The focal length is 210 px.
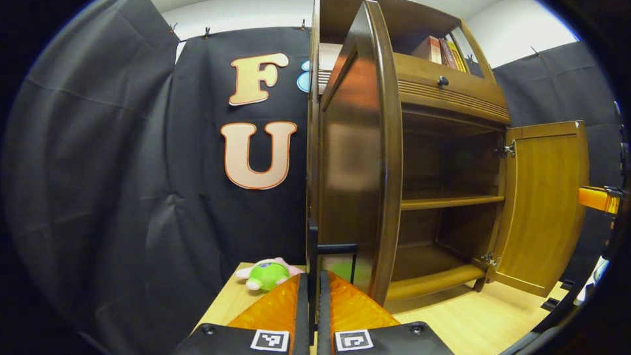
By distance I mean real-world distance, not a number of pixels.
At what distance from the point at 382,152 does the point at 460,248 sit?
76.2 centimetres

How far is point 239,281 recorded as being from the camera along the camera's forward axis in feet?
2.08

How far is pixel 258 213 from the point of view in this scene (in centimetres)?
89.4

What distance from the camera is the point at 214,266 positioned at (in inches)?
33.70

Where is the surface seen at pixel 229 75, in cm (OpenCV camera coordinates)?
(-40.9, -55.4, 83.2)

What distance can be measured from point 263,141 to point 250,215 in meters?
0.37

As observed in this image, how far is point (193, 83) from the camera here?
2.560ft

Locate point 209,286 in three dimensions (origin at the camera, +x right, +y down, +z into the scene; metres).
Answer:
(-0.510, 0.602, 0.793)

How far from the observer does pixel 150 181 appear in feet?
1.97

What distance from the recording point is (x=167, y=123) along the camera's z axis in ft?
2.31

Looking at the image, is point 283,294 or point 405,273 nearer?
point 283,294

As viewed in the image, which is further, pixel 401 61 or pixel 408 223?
pixel 408 223

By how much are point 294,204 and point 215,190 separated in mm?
365

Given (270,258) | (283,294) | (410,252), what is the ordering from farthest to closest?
(270,258) → (410,252) → (283,294)

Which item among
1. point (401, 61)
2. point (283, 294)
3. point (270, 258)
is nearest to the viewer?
point (283, 294)

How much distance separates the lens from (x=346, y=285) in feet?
0.37

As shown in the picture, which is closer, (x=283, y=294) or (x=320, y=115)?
(x=283, y=294)

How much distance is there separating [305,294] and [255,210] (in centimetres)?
83.2

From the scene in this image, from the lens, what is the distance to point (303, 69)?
0.87 m

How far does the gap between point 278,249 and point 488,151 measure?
3.185 feet

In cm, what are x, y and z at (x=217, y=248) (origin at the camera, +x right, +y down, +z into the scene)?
(-47.6, 39.3, 89.7)

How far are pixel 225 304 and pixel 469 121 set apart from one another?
0.87 meters

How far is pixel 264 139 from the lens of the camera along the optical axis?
2.791ft
